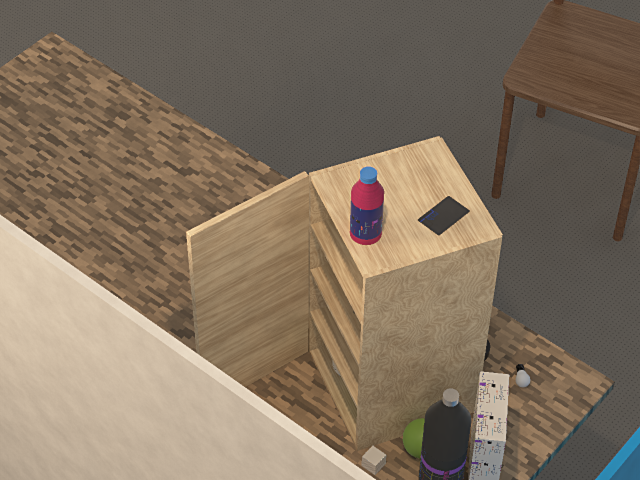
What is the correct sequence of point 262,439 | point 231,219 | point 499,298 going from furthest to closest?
point 499,298 > point 231,219 > point 262,439

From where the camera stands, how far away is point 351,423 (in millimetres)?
3204

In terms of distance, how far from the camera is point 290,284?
3.120 m

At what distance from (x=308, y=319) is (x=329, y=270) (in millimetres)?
176

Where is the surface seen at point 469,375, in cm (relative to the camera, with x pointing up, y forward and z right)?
(-27.1, 312.4, 29.9)

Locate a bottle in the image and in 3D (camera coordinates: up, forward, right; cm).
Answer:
[366,208], at (5.5, 273.1, 8.1)

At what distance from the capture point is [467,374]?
3.119m

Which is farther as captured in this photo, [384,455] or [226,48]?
[226,48]

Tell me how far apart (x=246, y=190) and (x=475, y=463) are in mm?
955

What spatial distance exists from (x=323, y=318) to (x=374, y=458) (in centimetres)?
30.7

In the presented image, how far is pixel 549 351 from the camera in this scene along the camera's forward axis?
10.960ft

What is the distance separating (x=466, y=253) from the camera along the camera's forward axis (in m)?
2.815

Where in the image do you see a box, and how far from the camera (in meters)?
(489,427), 2.962 meters

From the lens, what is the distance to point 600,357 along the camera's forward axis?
14.020 ft

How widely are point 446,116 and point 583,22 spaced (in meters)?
0.587

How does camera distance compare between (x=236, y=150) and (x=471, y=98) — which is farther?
(x=471, y=98)

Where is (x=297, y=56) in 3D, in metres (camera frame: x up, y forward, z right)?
(0.593, 5.053, -0.073)

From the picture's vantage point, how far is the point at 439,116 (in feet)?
16.007

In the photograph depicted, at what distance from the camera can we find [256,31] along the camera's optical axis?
16.831 ft
